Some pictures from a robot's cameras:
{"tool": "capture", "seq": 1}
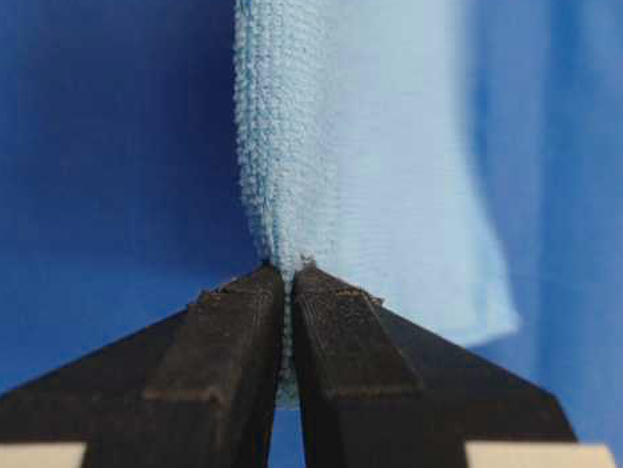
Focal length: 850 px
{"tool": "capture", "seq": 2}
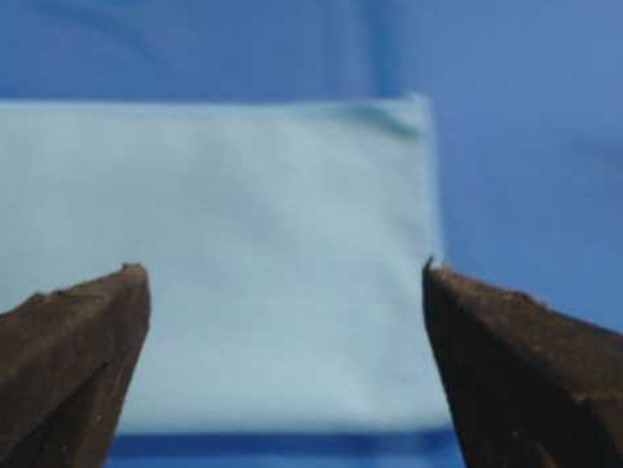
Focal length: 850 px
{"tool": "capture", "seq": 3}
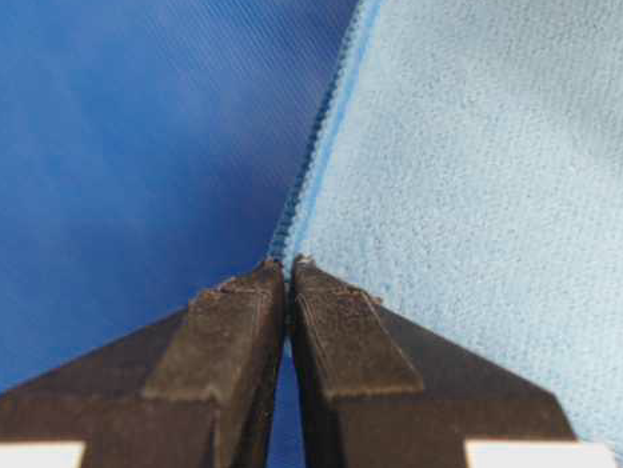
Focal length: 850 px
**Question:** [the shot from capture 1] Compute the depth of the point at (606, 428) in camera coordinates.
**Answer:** ~267 millimeters.

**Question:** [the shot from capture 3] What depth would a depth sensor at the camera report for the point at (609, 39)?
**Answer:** ~193 millimeters.

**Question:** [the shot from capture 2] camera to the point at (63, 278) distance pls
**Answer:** ~324 millimeters.

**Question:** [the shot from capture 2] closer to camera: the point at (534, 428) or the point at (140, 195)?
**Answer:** The point at (534, 428).

